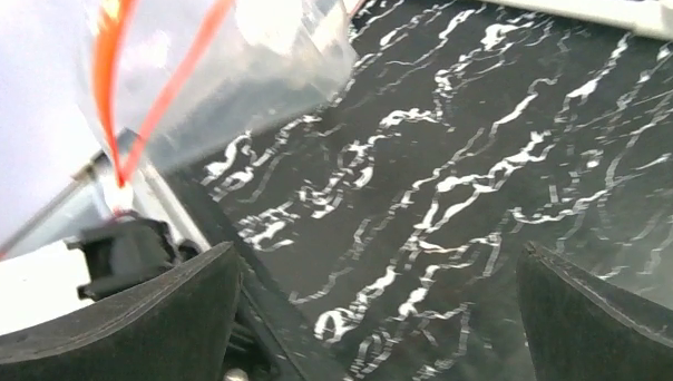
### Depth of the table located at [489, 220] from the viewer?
421 millimetres, roughly.

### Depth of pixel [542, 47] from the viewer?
488 millimetres, roughly.

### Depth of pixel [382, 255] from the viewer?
447 millimetres, roughly.

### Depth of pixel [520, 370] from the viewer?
353 millimetres, roughly.

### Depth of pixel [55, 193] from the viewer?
678 millimetres, roughly.

